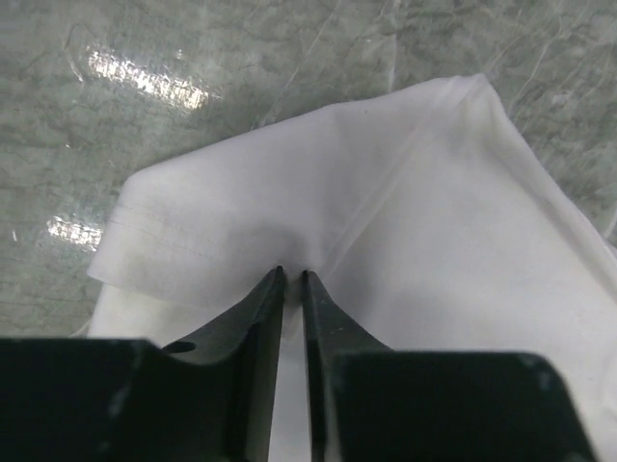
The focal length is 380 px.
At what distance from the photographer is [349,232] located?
0.152m

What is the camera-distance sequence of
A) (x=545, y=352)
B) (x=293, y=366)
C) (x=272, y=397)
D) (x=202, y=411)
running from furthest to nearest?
1. (x=545, y=352)
2. (x=293, y=366)
3. (x=272, y=397)
4. (x=202, y=411)

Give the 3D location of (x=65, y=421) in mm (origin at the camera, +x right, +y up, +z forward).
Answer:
(-19, -15, 30)

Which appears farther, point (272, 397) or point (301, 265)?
point (301, 265)

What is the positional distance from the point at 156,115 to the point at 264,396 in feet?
0.325

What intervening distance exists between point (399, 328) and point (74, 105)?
0.502ft

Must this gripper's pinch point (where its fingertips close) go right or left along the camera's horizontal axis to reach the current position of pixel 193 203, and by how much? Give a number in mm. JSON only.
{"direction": "left", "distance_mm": 36}

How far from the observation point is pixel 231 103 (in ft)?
0.439

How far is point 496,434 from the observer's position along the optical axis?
29 mm

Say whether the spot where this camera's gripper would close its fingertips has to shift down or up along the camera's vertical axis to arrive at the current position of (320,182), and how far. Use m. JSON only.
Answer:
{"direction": "up", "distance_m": 0.037}

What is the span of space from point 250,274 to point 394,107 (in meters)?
0.085

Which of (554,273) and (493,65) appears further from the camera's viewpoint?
(554,273)

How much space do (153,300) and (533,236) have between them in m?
0.163

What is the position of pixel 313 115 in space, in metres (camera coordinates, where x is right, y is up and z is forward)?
(0.002, 0.043, 0.138)

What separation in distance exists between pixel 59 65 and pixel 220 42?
0.053 m

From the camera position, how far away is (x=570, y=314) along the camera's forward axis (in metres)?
0.181

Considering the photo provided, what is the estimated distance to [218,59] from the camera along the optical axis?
129 mm

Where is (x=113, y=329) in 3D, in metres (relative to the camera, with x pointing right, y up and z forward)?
(-0.076, -0.038, 0.146)

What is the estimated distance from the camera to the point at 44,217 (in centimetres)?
13.3

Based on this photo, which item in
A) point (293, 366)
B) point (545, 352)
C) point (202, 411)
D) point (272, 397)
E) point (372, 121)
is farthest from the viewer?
point (545, 352)

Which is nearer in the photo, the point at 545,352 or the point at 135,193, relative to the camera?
the point at 135,193

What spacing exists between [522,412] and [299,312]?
0.427 feet

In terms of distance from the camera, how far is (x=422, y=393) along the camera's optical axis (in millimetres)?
31

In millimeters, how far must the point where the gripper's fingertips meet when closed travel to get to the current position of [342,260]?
22

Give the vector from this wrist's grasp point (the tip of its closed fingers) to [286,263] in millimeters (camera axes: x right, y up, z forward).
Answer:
(-2, 6, 1)

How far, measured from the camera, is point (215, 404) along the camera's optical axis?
0.176ft

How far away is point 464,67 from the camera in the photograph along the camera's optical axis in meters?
0.144
